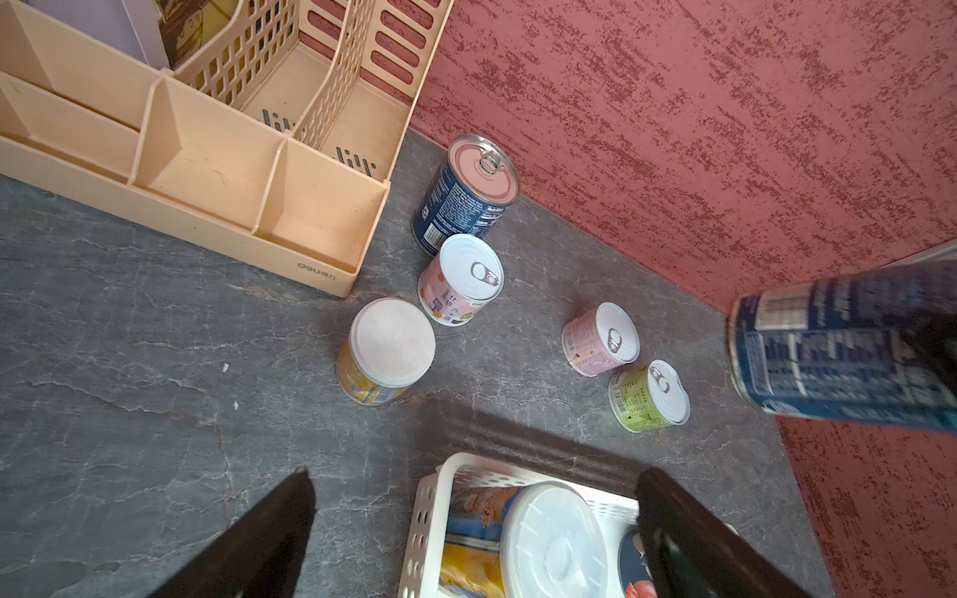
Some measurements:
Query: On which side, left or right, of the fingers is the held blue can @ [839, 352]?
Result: Right.
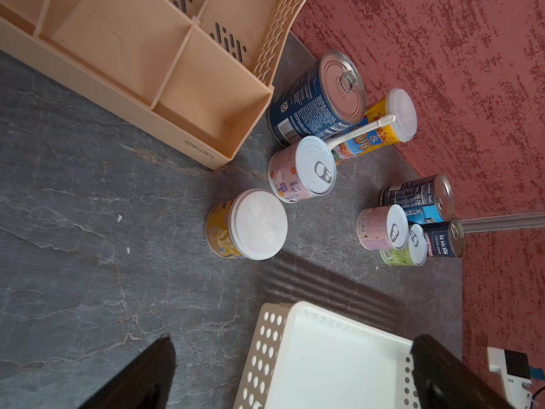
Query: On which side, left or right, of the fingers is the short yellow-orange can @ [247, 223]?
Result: Left.
